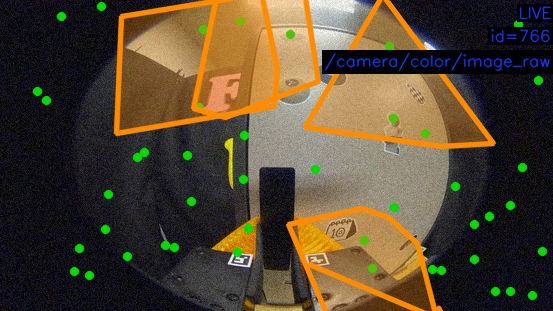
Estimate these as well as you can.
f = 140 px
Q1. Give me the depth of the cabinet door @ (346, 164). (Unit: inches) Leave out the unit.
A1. 5.6

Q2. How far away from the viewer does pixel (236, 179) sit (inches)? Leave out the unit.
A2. 6.0

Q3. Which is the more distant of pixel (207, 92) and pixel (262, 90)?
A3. pixel (207, 92)

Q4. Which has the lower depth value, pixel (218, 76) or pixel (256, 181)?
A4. pixel (256, 181)

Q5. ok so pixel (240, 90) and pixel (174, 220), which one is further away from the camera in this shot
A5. pixel (174, 220)

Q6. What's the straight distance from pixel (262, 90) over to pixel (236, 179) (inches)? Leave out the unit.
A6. 5.1

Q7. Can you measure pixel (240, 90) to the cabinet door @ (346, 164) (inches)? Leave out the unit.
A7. 6.8

